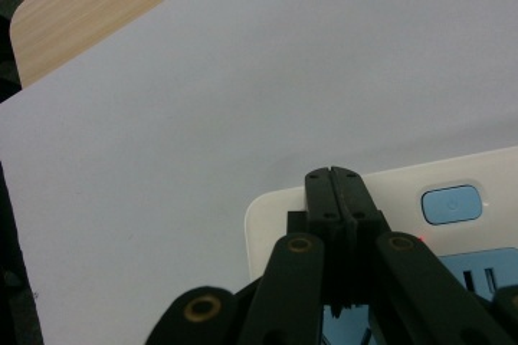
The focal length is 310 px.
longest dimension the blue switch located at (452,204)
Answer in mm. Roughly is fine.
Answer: 17 millimeters
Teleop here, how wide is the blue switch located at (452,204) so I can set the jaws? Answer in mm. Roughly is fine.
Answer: 11 millimeters
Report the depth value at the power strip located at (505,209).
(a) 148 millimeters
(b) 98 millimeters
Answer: b
